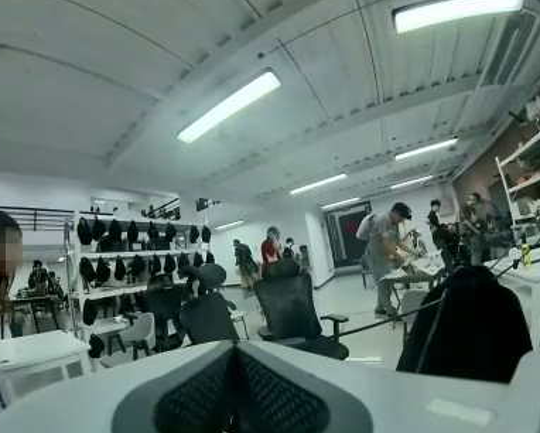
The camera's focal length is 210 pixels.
Query: Okay, pixel x=246, y=43 versus pixel x=95, y=170: which one's closer to the camera? Reply in plain English.
Result: It's pixel x=246, y=43.
Query: What is the depth value of pixel x=218, y=212? A rough figure will do. Reply in plain English.
Result: Pixel x=218, y=212 sits about 5.2 m away.
Query: Which one is more in the foreground, pixel x=143, y=120 or pixel x=396, y=89? Reply in plain English.
Result: That would be pixel x=143, y=120.
Query: pixel x=160, y=316 vs pixel x=175, y=166, which is further away
Reply in plain English.
Result: Looks like pixel x=175, y=166.
Query: how far is pixel x=396, y=89 from pixel x=175, y=166 in real life
A rough figure will do. Reply in plain English.
Result: Straight line: 3.4 m.
Query: I need the actual distance from pixel x=143, y=120 to pixel x=95, y=170, not the on-screen one. A rough figure will do. Reply in plain English.
Result: Just about 1.2 m.
